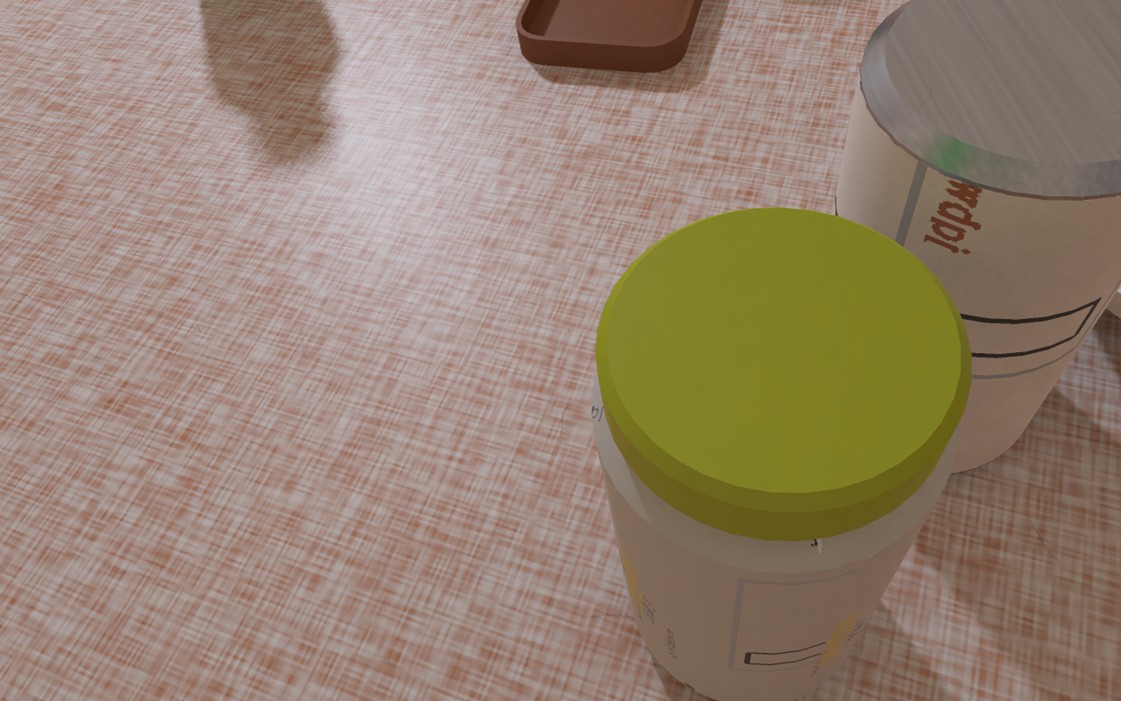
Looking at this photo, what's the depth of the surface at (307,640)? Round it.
24 centimetres.

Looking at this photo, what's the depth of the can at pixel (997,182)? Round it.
15 centimetres.

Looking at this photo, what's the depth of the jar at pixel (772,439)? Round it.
12 centimetres.

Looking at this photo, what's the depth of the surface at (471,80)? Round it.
38 centimetres.

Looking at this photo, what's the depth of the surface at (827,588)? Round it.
14 centimetres.

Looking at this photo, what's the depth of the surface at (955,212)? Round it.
16 centimetres.

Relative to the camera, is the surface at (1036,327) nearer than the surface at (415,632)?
Yes.

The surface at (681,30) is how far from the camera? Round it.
35 centimetres.

